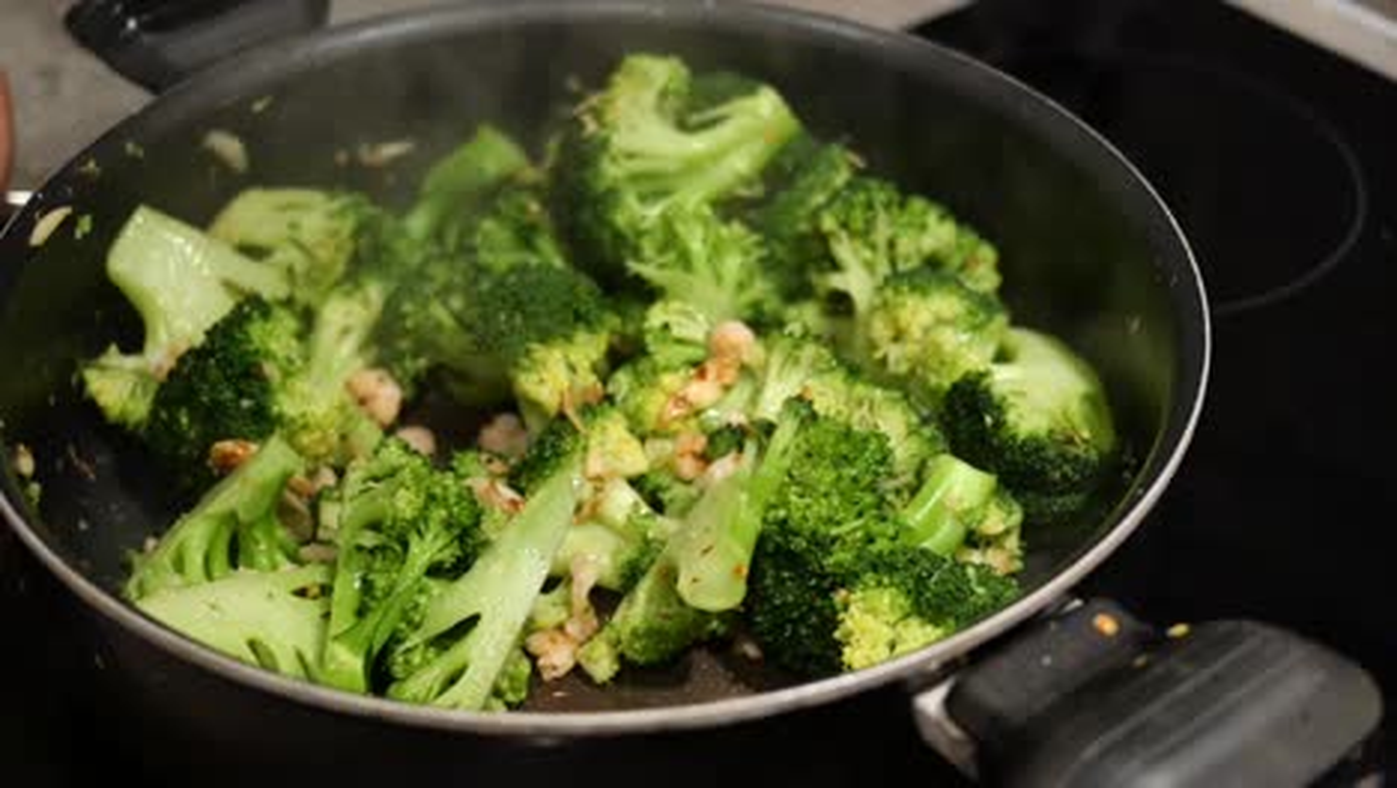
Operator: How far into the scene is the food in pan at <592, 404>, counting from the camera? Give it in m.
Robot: 0.558 metres
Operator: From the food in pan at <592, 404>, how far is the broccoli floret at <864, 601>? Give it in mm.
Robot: 93 millimetres
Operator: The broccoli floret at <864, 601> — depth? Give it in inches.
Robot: 19.7 inches
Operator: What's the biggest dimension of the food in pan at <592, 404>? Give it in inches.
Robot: 9.3 inches
